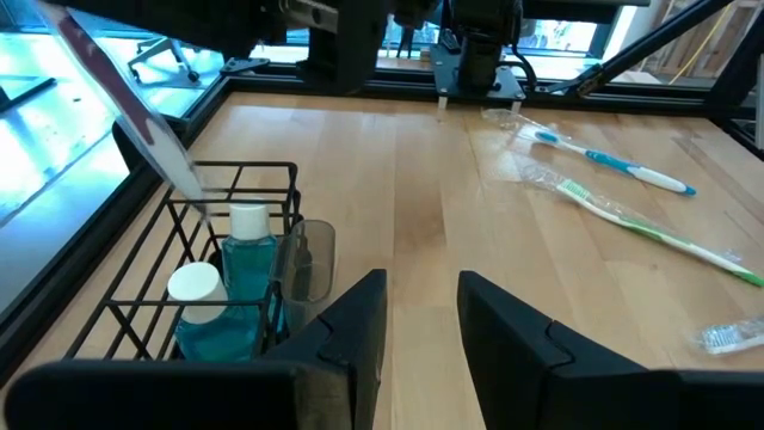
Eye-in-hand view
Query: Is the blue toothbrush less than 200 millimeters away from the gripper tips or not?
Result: no
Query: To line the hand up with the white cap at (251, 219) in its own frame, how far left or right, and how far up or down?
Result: left: 89 millimeters, down: 22 millimeters
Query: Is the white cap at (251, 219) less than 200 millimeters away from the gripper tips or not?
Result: yes
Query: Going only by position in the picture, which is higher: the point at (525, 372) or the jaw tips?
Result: the jaw tips
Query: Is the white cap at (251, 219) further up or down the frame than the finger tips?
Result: up
